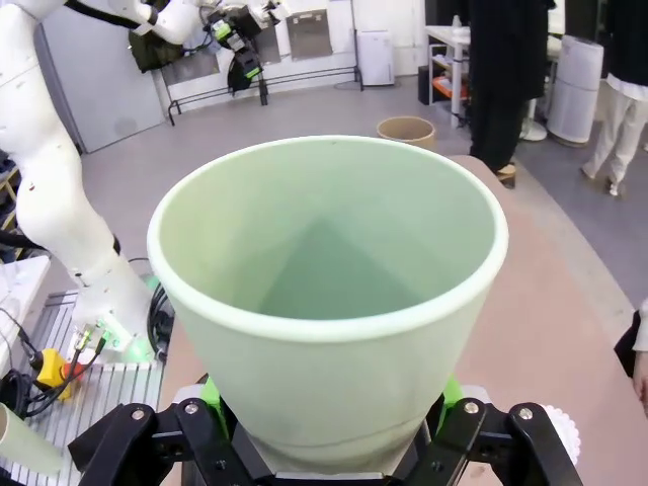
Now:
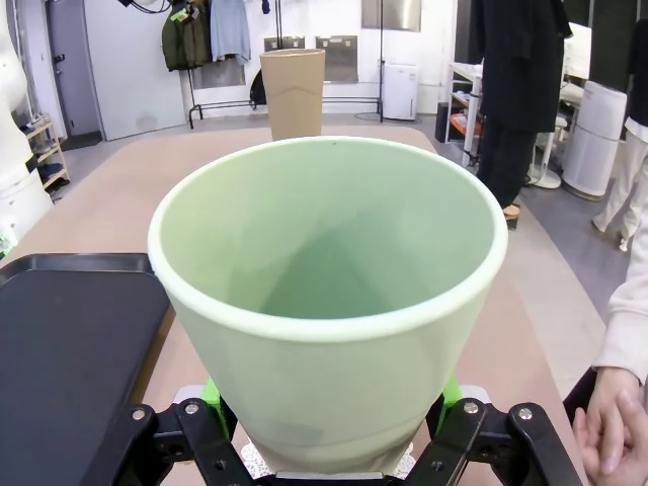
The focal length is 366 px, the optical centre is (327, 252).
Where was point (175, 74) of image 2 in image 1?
[148, 74]
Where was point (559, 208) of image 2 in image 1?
[549, 159]
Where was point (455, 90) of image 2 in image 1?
[434, 54]
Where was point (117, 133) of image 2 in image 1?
[97, 143]
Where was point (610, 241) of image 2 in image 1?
[600, 187]
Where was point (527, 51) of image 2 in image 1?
[515, 26]
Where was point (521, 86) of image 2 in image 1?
[512, 59]
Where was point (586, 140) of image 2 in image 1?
[567, 92]
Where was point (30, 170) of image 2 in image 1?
[118, 252]
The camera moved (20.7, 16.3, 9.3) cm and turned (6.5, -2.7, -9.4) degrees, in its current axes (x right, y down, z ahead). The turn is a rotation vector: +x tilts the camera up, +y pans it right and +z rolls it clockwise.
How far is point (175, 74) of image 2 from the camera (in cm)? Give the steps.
Match in image 1: (148, 74)
Lens distortion: too large to triangulate
Depth ≈ 331.7 cm
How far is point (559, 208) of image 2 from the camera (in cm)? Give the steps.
Match in image 1: (549, 159)
Lens distortion: too large to triangulate
Depth ≈ 212.9 cm
